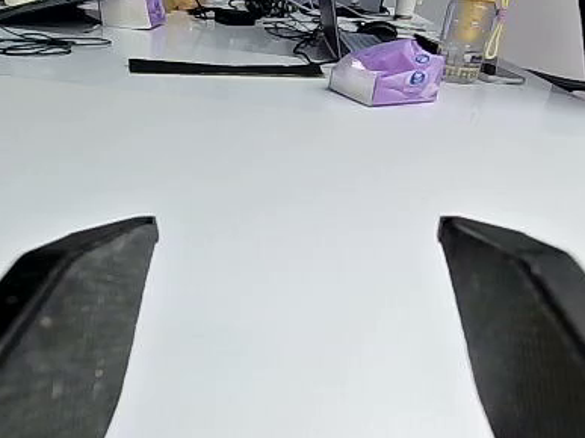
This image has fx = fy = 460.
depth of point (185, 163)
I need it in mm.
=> 359 mm
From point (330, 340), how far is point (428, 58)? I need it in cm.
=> 45 cm
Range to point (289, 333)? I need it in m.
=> 0.21 m
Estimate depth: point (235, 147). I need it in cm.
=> 40 cm
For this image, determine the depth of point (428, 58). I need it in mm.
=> 547 mm
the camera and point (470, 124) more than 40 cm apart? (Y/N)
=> Y
